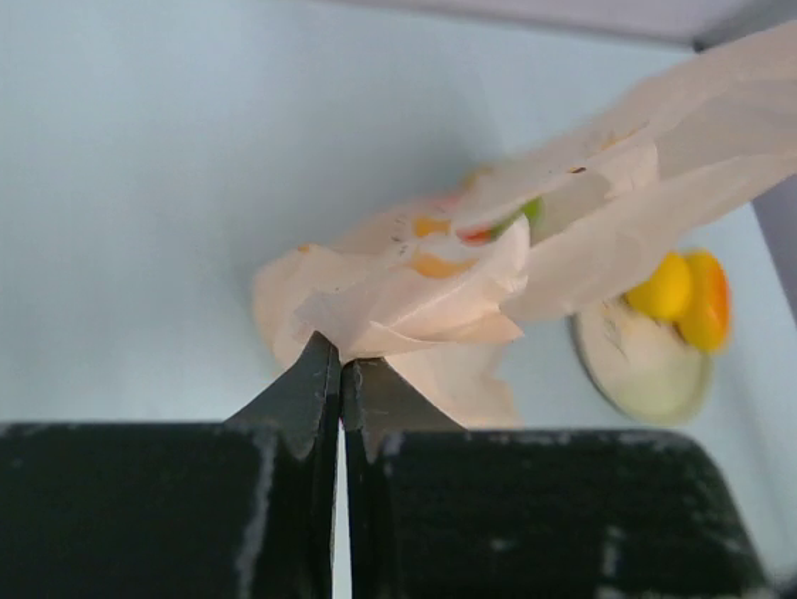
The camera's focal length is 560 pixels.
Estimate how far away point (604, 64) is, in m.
0.742
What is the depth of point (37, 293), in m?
0.390
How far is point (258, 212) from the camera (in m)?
0.478
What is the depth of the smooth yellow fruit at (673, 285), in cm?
60.5
